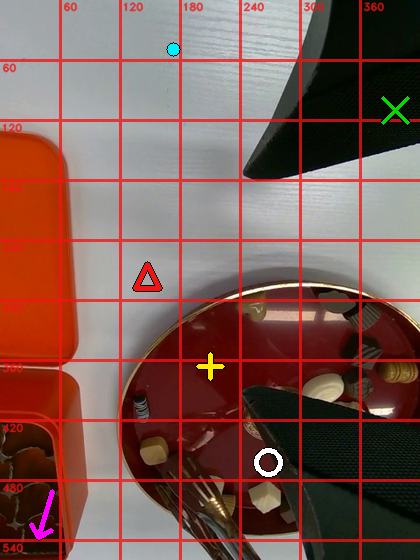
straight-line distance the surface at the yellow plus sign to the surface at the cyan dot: 244 millimeters
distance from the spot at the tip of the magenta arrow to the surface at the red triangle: 285 millimeters
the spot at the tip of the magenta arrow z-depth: 331 millimeters
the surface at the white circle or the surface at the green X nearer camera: the surface at the green X
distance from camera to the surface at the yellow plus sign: 308 millimeters
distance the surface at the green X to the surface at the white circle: 361 millimeters
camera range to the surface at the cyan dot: 217 millimeters
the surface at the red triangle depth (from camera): 276 millimeters
